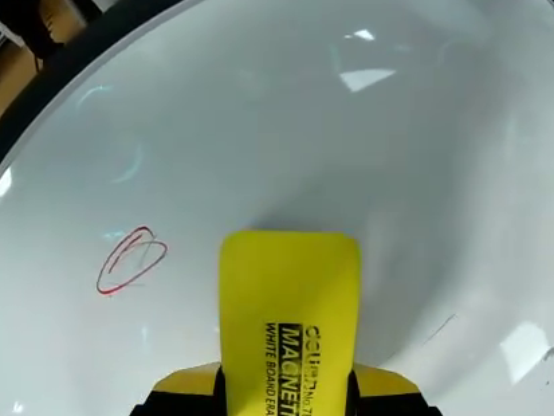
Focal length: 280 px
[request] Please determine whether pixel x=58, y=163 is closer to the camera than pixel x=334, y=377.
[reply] nope
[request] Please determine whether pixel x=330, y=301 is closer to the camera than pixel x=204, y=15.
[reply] yep
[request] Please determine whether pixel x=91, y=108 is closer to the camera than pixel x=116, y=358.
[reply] nope
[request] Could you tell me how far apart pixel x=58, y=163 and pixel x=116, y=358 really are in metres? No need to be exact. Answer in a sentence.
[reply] That's roughly 0.13 m.
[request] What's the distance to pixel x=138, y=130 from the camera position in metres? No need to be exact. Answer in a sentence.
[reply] The camera is 0.14 m from pixel x=138, y=130.
